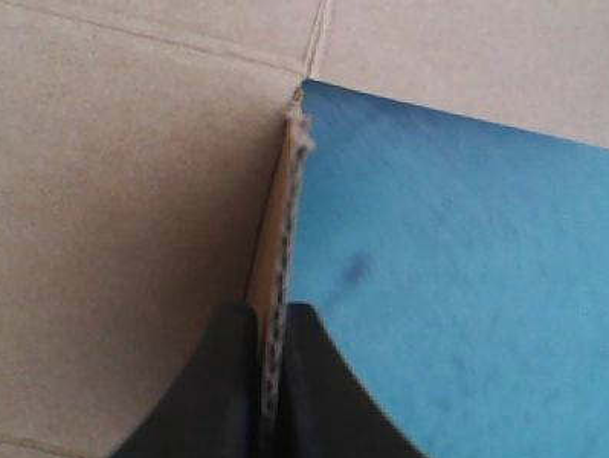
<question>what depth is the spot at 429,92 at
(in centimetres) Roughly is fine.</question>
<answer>21 cm</answer>
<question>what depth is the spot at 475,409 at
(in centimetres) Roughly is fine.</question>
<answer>23 cm</answer>
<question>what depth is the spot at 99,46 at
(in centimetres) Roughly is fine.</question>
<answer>19 cm</answer>
